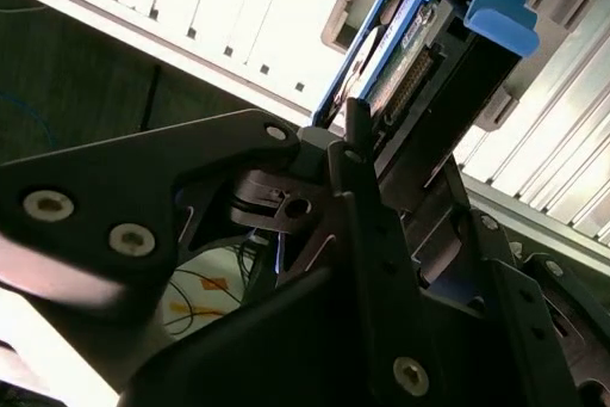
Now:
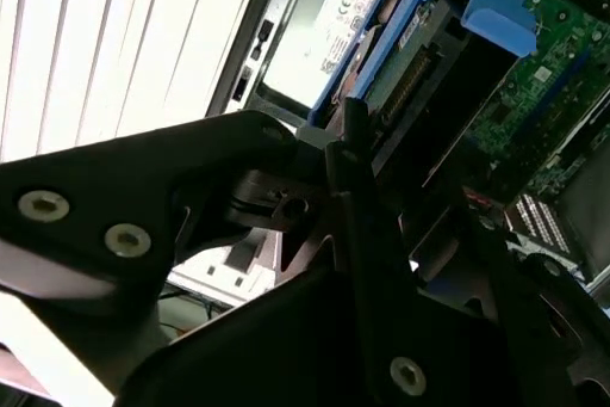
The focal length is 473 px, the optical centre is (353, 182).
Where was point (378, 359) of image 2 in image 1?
on the gripper
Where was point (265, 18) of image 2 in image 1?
out of view
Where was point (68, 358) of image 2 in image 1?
on the gripper
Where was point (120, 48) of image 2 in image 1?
out of view
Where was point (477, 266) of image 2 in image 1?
on the gripper
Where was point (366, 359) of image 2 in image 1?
on the gripper
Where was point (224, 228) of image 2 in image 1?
on the gripper
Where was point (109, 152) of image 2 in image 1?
on the gripper
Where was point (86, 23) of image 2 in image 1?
out of view
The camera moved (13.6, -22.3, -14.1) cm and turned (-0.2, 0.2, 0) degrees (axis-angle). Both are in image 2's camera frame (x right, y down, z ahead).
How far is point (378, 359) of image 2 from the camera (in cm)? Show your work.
In image 1: it moves with the camera, so can't triangulate
Estimated depth ~ 6.7 cm
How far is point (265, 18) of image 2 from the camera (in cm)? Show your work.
In image 1: out of view, so can't triangulate
Estimated depth ~ 29.1 cm
